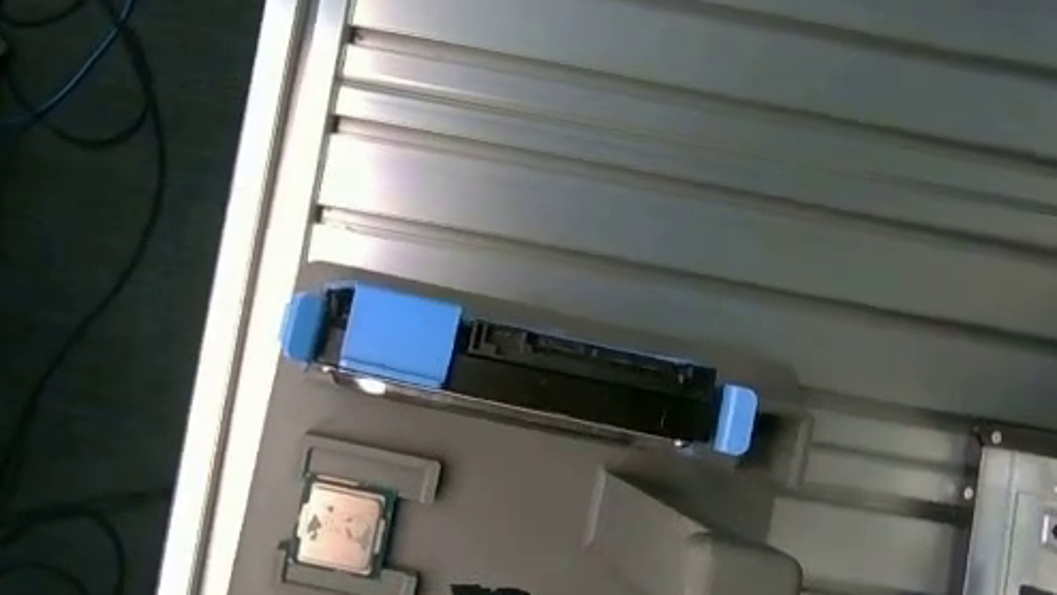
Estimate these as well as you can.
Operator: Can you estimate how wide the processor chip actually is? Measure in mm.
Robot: Best guess: 35 millimeters.
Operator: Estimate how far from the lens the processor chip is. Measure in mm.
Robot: The depth is 338 millimeters.
